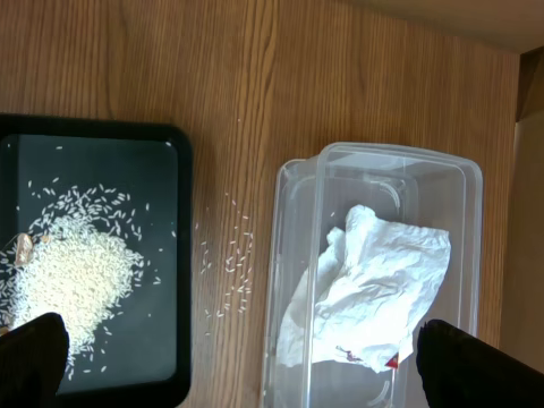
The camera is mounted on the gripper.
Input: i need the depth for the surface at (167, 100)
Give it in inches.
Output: 15.0 in.
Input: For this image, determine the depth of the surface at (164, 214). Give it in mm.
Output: 376 mm.
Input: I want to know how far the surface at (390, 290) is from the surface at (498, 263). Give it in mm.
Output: 246 mm.
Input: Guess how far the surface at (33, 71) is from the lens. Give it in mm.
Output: 335 mm.
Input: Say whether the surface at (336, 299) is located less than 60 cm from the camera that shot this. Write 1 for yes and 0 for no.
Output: 1
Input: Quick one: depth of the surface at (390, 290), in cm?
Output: 40.1 cm.
